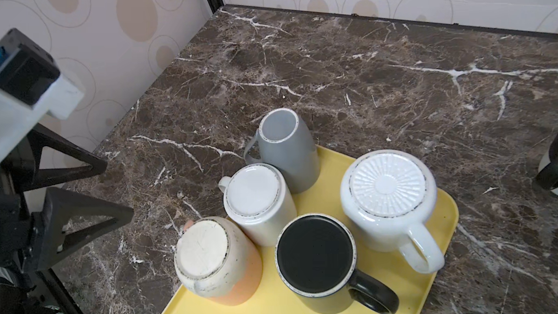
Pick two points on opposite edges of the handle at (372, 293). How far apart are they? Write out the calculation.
True span ≈ 4.8 cm
Opposite edges: (349, 280), (397, 308)
Span in the image = √((397 - 349)² + (308 - 280)²) = 56 px
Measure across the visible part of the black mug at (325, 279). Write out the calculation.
True span ≈ 6.4 cm
Opposite edges: (299, 299), (356, 256)
Span in the image = √((356 - 299)² + (299 - 256)²) = 71 px
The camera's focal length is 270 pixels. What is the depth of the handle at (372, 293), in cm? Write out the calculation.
Depth = focal length × true span / span in the image = 270 × 4.8 / 56 = 23.1 cm
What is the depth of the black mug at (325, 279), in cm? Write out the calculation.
Depth = focal length × true span / span in the image = 270 × 6.4 / 71 = 24.3 cm
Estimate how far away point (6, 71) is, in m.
0.167
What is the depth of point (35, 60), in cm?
17.3
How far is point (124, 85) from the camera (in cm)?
68.3
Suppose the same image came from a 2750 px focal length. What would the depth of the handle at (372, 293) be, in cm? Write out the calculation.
Depth = focal length × true span / span in the image = 2750 × 4.8 / 56 = 235.7 cm
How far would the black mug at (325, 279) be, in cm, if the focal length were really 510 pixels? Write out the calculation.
Depth = focal length × true span / span in the image = 510 × 6.4 / 71 = 46.0 cm
